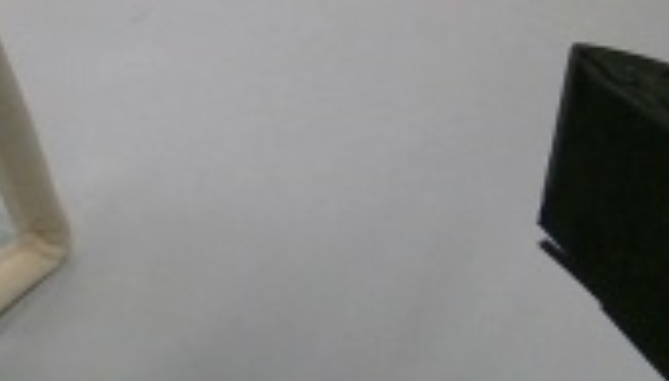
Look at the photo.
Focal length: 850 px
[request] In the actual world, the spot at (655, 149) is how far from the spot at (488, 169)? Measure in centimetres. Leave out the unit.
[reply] 12.1
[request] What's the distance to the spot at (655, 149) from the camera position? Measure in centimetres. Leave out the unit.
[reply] 8.7
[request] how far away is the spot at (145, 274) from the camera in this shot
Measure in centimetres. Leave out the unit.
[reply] 17.5
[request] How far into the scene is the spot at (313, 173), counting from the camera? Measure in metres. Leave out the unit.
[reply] 0.202
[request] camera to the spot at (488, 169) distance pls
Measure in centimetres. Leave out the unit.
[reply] 20.8
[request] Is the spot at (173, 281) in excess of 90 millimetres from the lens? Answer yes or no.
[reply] yes
